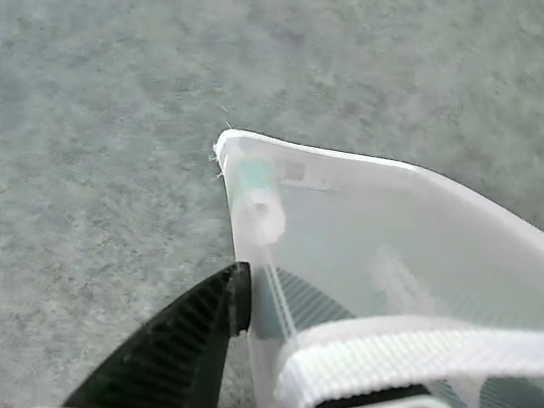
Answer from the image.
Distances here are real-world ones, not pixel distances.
Measure the straight-line distance from point 79,51 to point 42,91.
Answer: about 31 millimetres
Point 9,44 vs point 518,161, which is nearer the lens?
Answer: point 9,44
distance from point 195,129 to point 518,161?
Answer: about 211 millimetres
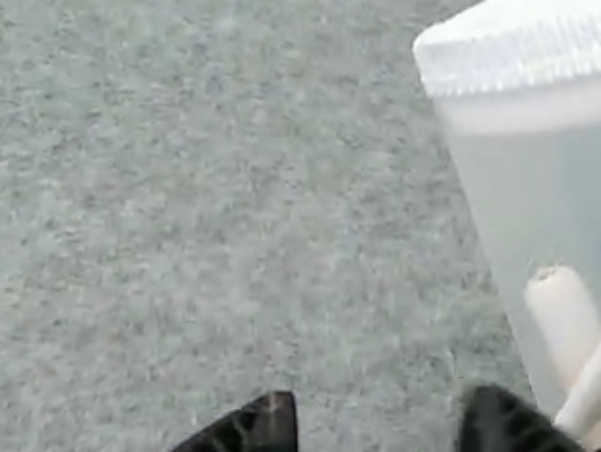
Measure the straight-line distance from point 26,41 to point 45,116.
Answer: about 45 millimetres
Point 26,41 vs point 433,271, which is nearer the lens?
Answer: point 433,271
distance from point 285,267 to point 203,70?
Answer: about 106 millimetres
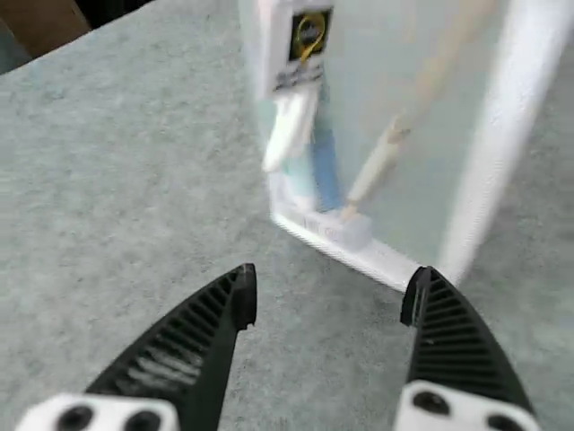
Measure the straight-line distance from point 235,186 to point 122,197.
Answer: about 86 millimetres
Point 98,43 vs point 235,186, which is nearer the lens?
Answer: point 235,186
distance from point 98,43 to point 56,128?
Answer: about 112 millimetres
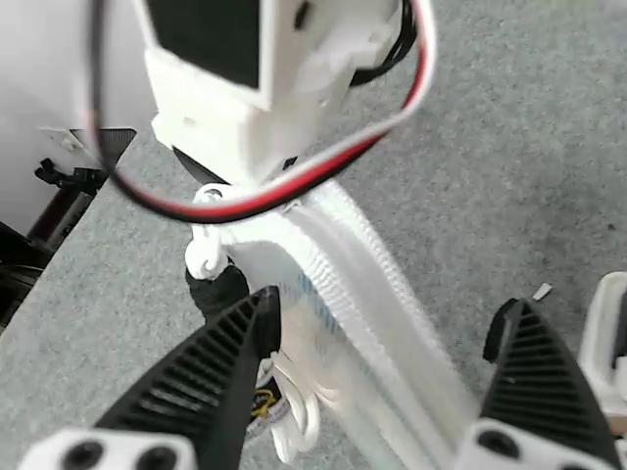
Measure the straight-line distance from point 24,447 to point 187,179.
Answer: about 297 millimetres
Point 24,447 vs point 26,341, which is nearer the lens?
Answer: point 24,447
distance from point 523,42 to point 26,341?
Answer: about 580 millimetres
